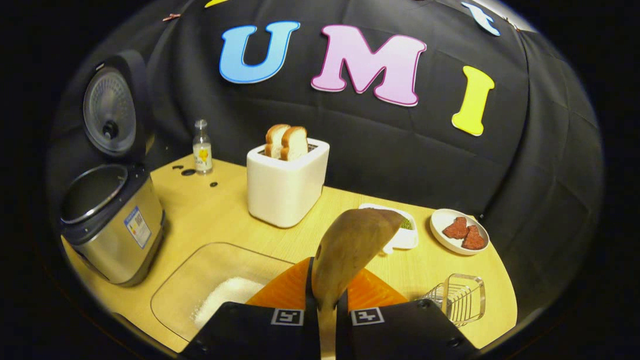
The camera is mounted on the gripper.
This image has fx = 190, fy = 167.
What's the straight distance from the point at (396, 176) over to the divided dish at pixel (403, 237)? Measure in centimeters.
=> About 32.6 cm.
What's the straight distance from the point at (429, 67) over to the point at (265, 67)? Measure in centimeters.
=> About 56.0 cm.
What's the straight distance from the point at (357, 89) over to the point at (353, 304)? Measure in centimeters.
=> About 61.2 cm.
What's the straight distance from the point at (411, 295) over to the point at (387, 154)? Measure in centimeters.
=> About 50.8 cm.
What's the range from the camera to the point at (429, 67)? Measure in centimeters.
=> About 44.8 cm.
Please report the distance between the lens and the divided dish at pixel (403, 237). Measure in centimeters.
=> About 38.5 cm.
